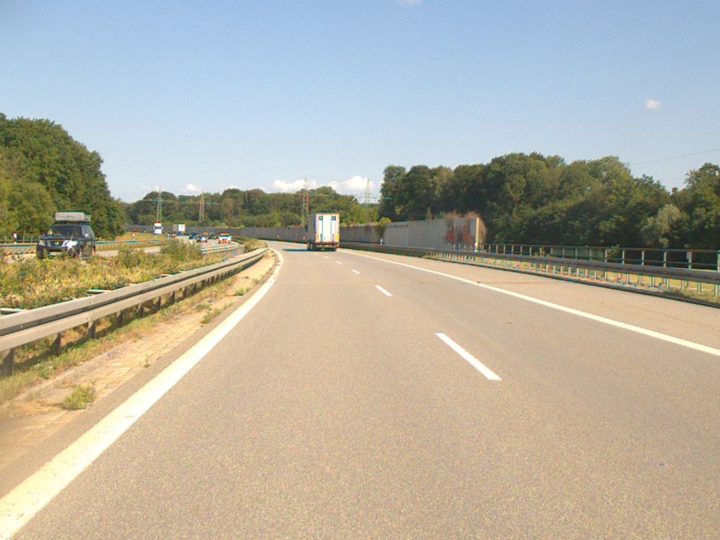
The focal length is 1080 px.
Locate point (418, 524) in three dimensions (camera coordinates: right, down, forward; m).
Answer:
(0.32, 1.31, 5.86)

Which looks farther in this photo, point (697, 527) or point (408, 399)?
point (408, 399)

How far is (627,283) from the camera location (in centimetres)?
3426

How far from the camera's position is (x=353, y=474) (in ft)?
23.5

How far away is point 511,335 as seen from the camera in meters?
17.7

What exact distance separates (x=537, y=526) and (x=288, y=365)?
24.7 ft

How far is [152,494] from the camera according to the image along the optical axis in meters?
6.56

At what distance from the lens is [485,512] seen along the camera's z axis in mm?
6169

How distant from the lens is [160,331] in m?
17.8

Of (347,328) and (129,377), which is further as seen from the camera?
(347,328)

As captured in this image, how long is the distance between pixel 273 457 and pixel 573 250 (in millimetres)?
40653

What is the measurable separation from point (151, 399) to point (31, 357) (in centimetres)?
255

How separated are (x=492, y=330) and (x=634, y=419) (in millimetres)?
9212

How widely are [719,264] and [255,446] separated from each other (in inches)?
983

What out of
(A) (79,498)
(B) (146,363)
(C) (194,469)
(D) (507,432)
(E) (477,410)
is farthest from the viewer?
(B) (146,363)

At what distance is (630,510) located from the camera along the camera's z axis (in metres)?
6.25

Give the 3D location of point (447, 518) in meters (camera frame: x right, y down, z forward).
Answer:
(0.48, 1.30, 5.98)

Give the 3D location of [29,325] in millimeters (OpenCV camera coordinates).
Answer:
(-3214, 518, 10504)

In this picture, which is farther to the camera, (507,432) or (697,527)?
(507,432)

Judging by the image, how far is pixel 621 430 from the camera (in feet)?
28.7

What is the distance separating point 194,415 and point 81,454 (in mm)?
1754

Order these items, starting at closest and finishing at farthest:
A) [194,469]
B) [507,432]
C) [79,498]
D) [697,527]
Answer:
[697,527]
[79,498]
[194,469]
[507,432]

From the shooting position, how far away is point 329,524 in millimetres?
5851
